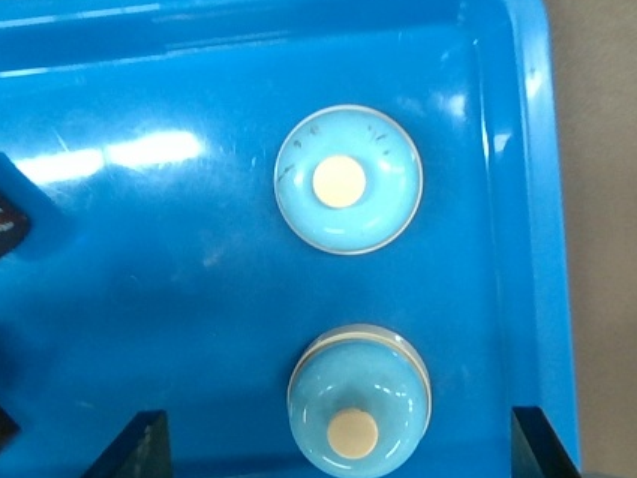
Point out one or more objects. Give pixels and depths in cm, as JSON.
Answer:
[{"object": "light-blue bell", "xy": [358, 411], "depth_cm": 22.9}]

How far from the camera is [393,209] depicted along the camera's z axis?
0.228 m

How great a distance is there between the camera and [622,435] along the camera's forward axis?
0.834 ft

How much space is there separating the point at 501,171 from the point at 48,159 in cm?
20.7

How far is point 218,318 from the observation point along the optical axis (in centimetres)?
27.8

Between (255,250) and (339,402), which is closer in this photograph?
(339,402)

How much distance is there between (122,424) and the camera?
0.291m

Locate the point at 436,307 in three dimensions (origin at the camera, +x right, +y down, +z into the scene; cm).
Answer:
(5.4, 3.1, 26.0)

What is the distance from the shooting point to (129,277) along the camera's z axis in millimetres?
282

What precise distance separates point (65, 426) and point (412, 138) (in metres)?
0.215

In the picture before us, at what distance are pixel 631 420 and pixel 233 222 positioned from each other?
20.3 centimetres

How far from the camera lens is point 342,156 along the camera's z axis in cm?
21.7

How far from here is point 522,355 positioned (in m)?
0.240

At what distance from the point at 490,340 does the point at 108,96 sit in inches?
8.15

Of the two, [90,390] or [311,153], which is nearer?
[311,153]

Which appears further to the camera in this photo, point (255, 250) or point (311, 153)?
point (255, 250)

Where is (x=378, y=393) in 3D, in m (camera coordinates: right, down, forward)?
(0.024, 0.061, 0.232)

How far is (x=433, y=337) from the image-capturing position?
0.858 ft
